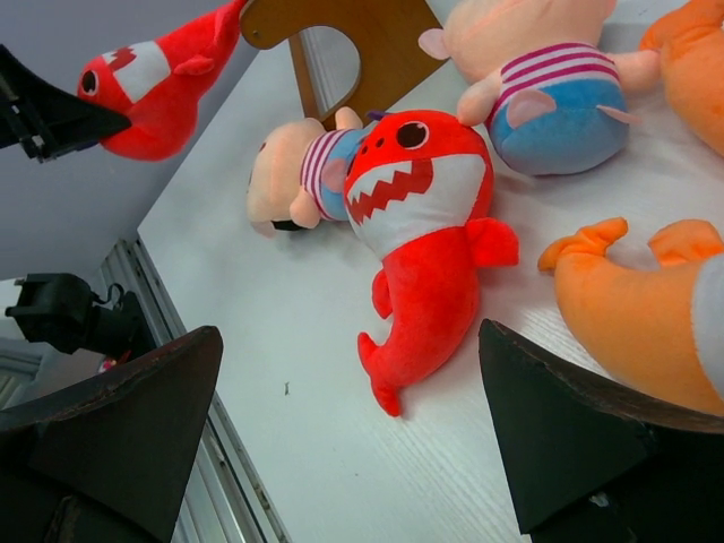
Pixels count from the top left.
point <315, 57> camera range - 64.9 centimetres
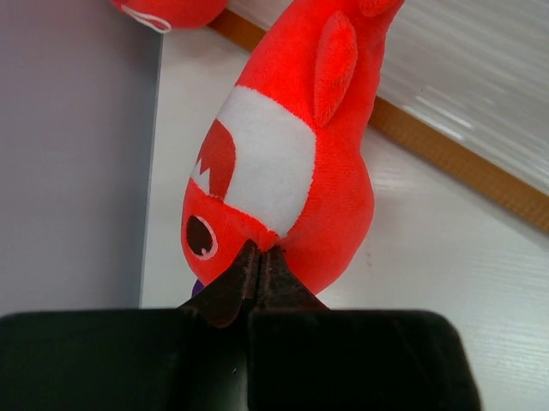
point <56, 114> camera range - 25.5 centimetres
